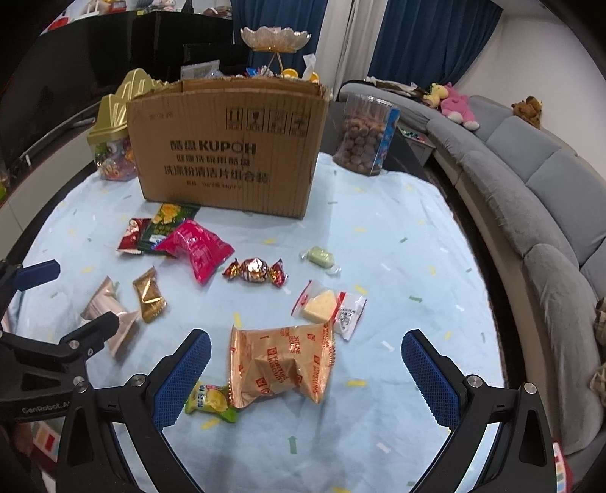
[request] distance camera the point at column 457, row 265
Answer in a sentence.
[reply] Measured from the camera, the point at column 457, row 265 is 281 mm away.
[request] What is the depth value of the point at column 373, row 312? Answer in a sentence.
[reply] The distance between the camera and the point at column 373, row 312 comes out to 218 mm.
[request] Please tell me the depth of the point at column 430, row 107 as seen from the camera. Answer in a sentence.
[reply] The point at column 430, row 107 lies at roughly 1651 mm from the camera.
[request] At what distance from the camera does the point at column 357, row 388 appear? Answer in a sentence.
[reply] The point at column 357, row 388 appears at a camera distance of 167 mm.
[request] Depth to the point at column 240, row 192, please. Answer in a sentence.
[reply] The depth of the point at column 240, row 192 is 260 mm.
